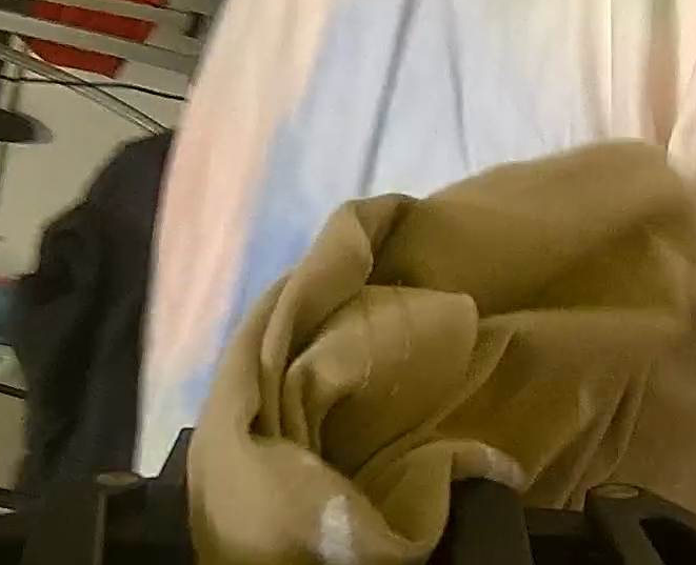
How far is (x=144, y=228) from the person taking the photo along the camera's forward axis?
2.435 feet

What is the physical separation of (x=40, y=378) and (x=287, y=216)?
363 mm

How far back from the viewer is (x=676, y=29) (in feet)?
0.753

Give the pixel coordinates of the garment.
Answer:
[472, 322]

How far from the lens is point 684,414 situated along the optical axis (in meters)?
0.202

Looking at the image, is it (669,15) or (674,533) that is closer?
(674,533)

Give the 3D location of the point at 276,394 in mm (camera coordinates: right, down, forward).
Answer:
(-9, 15, 102)

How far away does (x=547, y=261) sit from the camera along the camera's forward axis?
12.9cm

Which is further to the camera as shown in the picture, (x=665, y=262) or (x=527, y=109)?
(x=527, y=109)

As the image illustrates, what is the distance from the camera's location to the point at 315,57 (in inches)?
18.29

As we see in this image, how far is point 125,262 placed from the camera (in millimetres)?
728

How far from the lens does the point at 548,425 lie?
0.407 feet

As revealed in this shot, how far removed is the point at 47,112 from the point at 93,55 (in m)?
0.565

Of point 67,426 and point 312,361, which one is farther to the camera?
point 67,426

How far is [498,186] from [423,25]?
272 millimetres

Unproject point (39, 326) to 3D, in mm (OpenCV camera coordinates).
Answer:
(-286, 42, 687)

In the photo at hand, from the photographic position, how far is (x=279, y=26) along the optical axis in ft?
1.752

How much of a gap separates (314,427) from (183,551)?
24mm
